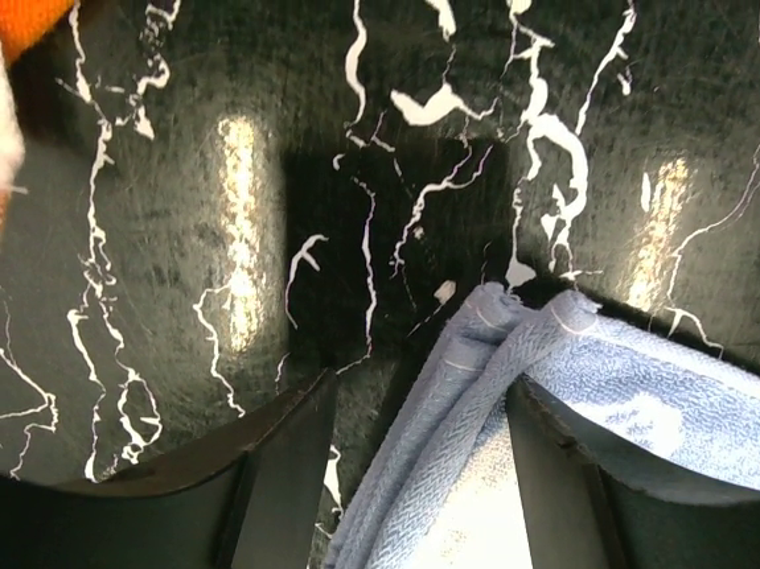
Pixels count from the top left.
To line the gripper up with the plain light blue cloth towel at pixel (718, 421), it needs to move 9.0 cm to the right.
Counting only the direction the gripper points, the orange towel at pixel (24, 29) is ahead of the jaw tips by 3.0 cm.
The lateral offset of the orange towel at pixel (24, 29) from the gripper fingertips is 7.9 cm to the left.
